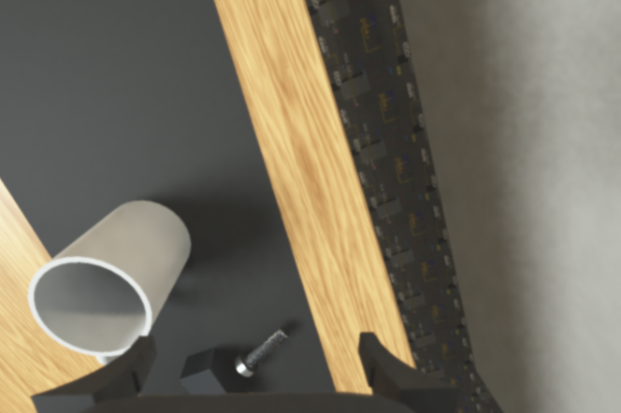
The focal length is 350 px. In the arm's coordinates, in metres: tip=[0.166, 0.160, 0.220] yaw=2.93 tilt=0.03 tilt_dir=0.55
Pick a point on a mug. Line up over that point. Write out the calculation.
Mug: at (101, 295)
Going straight down, the gripper lands at: (270, 218)
Gap right in the image ≈ -0.128 m
Gap up in the image ≈ -0.043 m
Image right, in the arm's axes = (cos(yaw), sin(yaw)) = (cos(2.93), sin(2.93)) = (-0.978, 0.210)
Image up, in the arm's axes = (-sin(yaw), cos(yaw)) = (-0.210, -0.978)
Move = gap right · image right + gap up · image up = -0.128 · (-0.978, 0.210) + (-0.043) · (-0.210, -0.978) = (0.134, 0.015) m
Target = tip + move = (0.166, 0.160) + (0.134, 0.015) = (0.300, 0.175) m
Distance to move = √(0.134² + 0.015²) = 0.135 m
Already lined up (within 0.02 m)? 0.135 ≥ 0.02, so no
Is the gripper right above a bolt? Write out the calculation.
Bolt: at (261, 350)
Going straight down, the gripper lands at: (270, 218)
Gap right in the image ≈ -0.011 m
Gap up in the image ≈ -0.127 m
Image right, in the arm's axes = (cos(yaw), sin(yaw)) = (cos(2.93), sin(2.93)) = (-0.978, 0.210)
Image up, in the arm's axes = (-sin(yaw), cos(yaw)) = (-0.210, -0.978)
Move = gap right · image right + gap up · image up = -0.011 · (-0.978, 0.210) + (-0.127) · (-0.210, -0.978) = (0.037, 0.122) m
Target = tip + move = (0.166, 0.160) + (0.037, 0.122) = (0.203, 0.282) m
Distance to move = √(0.037² + 0.122²) = 0.127 m
Lined up (within 0.02 m)? 0.127 ≥ 0.02, so no
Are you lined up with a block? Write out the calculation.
Block: at (209, 374)
Going straight down, the gripper lands at: (270, 218)
Gap right in the image ≈ -0.058 m
Gap up in the image ≈ -0.140 m
Image right, in the arm's axes = (cos(yaw), sin(yaw)) = (cos(2.93), sin(2.93)) = (-0.978, 0.210)
Image up, in the arm's axes = (-sin(yaw), cos(yaw)) = (-0.210, -0.978)
Move = gap right · image right + gap up · image up = -0.058 · (-0.978, 0.210) + (-0.140) · (-0.210, -0.978) = (0.086, 0.125) m
Target = tip + move = (0.166, 0.160) + (0.086, 0.125) = (0.252, 0.285) m
Distance to move = √(0.086² + 0.125²) = 0.152 m
Lined up (within 0.02 m)? 0.152 ≥ 0.02, so no
